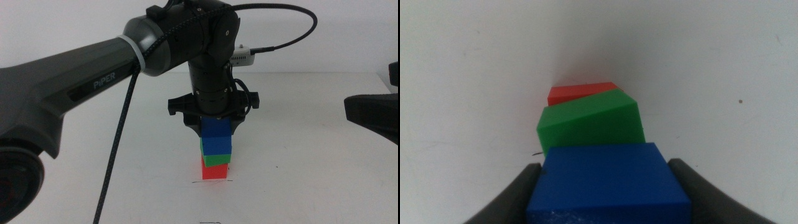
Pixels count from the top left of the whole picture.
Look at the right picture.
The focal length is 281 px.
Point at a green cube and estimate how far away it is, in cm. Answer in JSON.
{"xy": [589, 124], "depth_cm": 13.1}
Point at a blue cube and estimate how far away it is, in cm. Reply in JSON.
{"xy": [608, 180], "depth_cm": 9.8}
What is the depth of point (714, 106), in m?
0.24
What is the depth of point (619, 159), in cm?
11.7
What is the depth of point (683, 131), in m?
0.24
